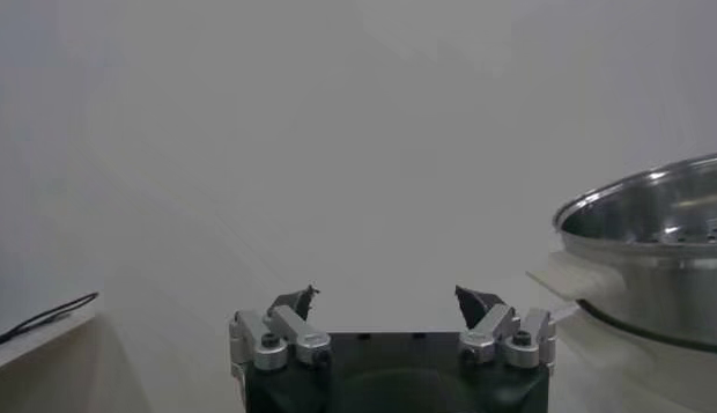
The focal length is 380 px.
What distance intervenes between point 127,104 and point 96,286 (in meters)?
0.291

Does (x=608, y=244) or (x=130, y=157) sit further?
(x=130, y=157)

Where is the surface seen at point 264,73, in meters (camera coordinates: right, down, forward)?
(-0.139, -0.196, 0.562)

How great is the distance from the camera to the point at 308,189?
58.8 centimetres

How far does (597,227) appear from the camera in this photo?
0.410m

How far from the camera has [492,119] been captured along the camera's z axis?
577mm

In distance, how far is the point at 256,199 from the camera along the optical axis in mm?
589

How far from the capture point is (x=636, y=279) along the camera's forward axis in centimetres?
27.1

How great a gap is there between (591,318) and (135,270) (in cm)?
62.3

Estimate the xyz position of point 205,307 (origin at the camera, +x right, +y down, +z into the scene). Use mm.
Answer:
(-247, 162, 614)

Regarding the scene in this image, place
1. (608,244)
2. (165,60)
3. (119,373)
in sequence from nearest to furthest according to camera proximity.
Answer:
(608,244)
(165,60)
(119,373)

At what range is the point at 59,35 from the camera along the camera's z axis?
1.817 ft

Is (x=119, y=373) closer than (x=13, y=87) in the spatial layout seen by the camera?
No

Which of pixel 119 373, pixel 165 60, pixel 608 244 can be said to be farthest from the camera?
pixel 119 373

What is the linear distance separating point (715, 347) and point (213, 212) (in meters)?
0.582

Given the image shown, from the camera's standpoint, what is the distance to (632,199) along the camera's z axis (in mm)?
422

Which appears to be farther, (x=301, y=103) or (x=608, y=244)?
(x=301, y=103)

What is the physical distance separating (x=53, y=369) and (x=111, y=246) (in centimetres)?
23.8

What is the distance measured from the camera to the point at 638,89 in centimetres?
57.2

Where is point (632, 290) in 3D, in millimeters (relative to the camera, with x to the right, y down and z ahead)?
(204, 63, 277)

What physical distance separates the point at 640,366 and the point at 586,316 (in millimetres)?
54

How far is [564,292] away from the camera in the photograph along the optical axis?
11.77 inches

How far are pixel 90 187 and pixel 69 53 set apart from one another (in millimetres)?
196
